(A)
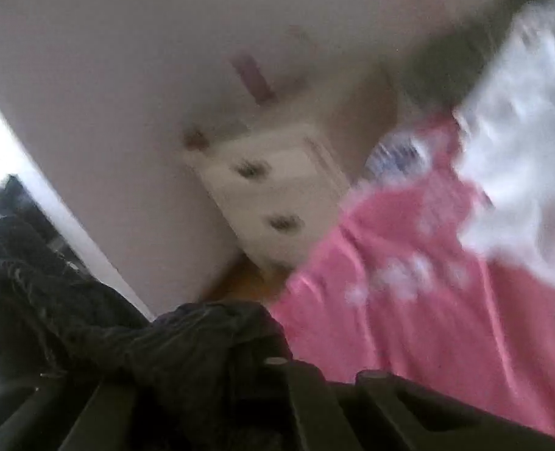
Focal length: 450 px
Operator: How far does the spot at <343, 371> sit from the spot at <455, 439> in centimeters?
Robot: 47.9 centimeters
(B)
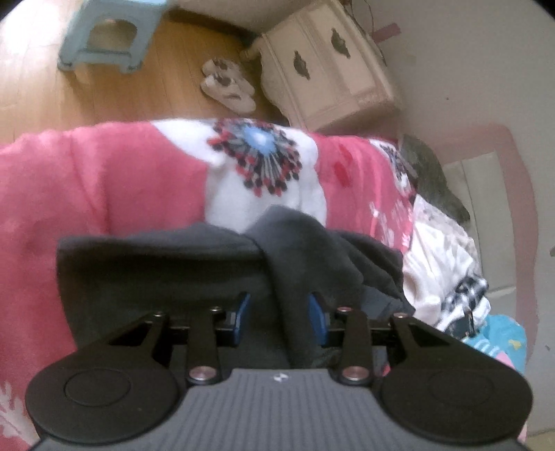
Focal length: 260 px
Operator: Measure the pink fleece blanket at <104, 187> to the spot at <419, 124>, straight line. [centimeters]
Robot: 124.9 centimeters
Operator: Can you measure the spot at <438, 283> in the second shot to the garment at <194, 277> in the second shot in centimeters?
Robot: 60.0 centimeters
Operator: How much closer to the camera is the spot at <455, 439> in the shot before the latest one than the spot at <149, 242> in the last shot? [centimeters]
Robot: 7.0 centimeters
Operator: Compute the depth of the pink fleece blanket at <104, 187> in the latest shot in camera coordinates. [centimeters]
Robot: 13.7 centimeters
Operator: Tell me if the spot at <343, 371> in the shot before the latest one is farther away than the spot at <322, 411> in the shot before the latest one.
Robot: yes
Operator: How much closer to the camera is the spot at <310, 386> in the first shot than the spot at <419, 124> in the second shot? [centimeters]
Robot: 90.5 centimeters
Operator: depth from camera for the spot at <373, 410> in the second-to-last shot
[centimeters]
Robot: 7.8 centimeters
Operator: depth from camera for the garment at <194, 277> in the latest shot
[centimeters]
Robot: 15.8 centimeters
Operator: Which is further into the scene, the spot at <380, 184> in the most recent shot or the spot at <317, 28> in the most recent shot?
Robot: the spot at <317, 28> in the most recent shot
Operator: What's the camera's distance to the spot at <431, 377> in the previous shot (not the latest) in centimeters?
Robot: 44.7 centimeters
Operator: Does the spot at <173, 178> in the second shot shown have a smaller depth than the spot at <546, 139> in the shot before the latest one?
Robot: yes
